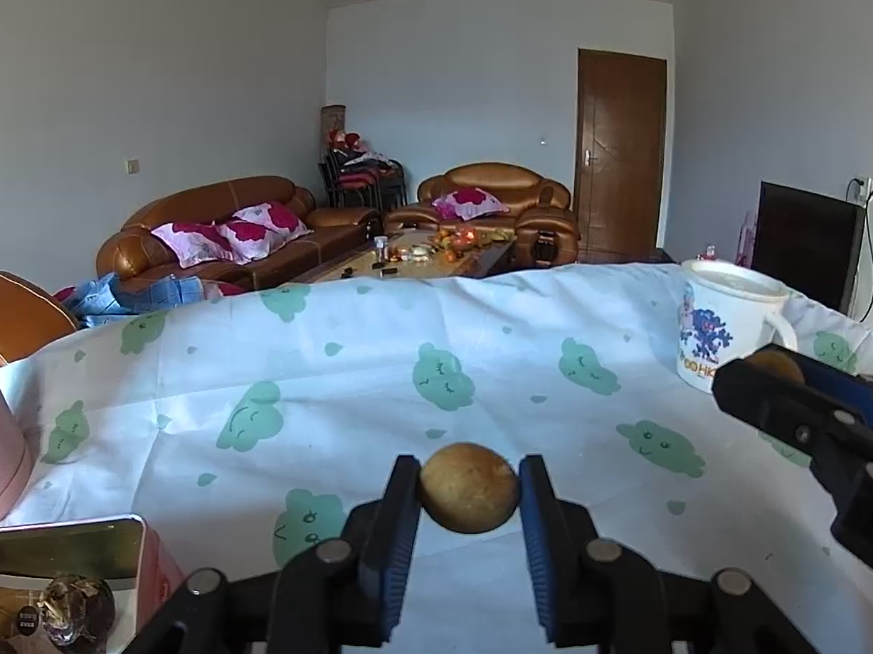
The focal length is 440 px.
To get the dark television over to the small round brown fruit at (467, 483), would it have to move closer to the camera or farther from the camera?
closer

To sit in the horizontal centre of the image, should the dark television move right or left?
left

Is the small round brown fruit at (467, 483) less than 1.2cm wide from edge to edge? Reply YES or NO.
NO

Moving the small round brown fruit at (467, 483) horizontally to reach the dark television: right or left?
right

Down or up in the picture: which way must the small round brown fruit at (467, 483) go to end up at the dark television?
up

